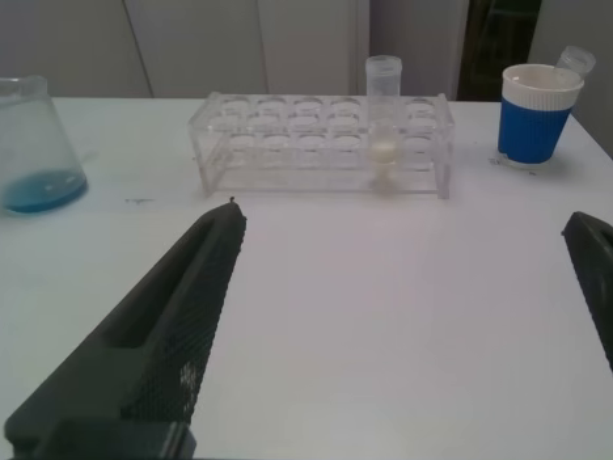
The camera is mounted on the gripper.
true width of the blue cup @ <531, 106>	0.062m
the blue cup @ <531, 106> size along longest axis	0.103m
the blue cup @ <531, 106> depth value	0.411m
